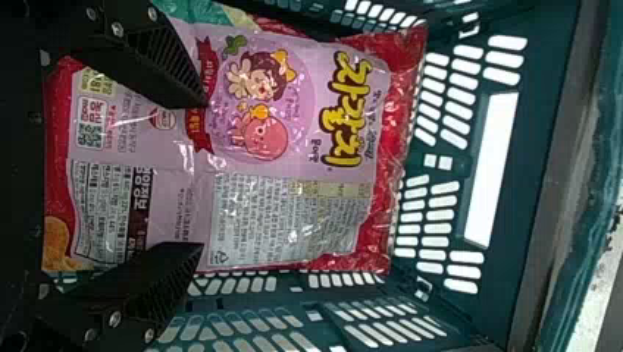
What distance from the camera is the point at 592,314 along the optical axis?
6.188 ft

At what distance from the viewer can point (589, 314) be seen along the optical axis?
6.144ft
